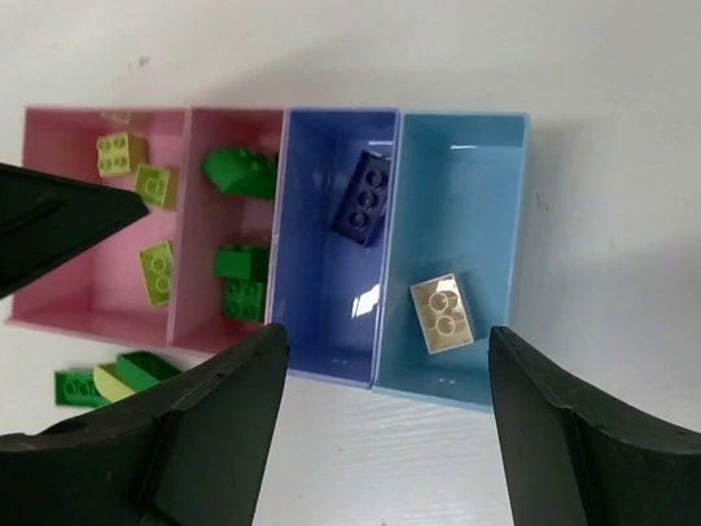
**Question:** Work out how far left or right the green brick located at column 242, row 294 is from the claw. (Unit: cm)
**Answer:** left: 11.6

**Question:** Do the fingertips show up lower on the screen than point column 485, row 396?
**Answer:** no

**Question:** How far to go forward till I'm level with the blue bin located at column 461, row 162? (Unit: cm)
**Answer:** 20.4

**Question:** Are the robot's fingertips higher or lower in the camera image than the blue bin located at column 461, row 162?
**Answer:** lower

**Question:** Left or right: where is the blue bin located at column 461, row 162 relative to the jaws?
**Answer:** right

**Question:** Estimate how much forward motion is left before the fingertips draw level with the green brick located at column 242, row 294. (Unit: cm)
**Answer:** 14.9

